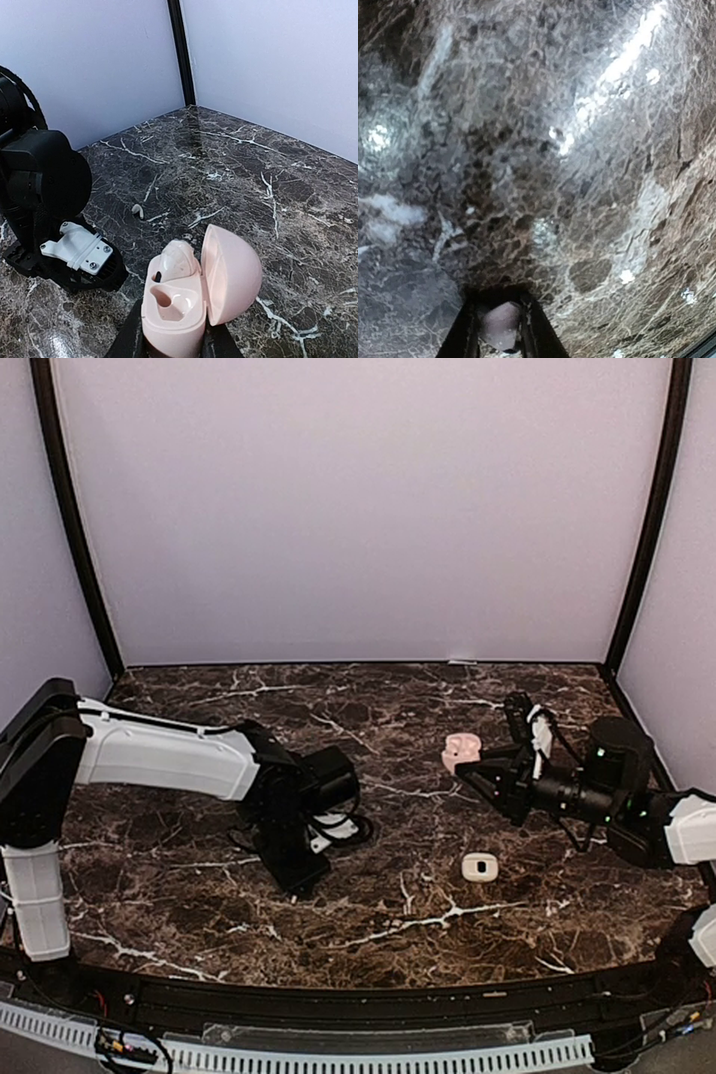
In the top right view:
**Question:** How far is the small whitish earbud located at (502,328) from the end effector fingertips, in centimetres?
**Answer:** 1.2 centimetres

